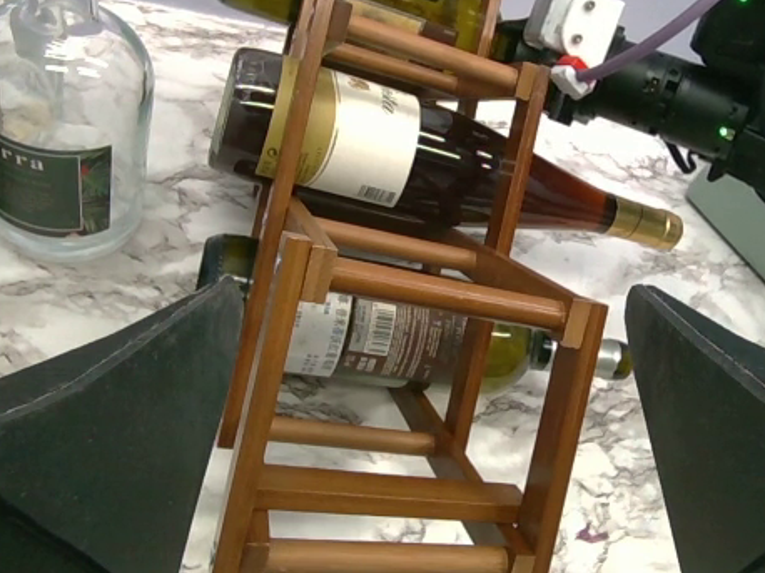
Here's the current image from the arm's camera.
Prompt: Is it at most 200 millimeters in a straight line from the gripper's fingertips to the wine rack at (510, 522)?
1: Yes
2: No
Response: 1

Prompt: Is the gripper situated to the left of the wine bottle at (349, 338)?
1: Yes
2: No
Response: 2

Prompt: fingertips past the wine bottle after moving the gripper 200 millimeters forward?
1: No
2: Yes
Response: 2

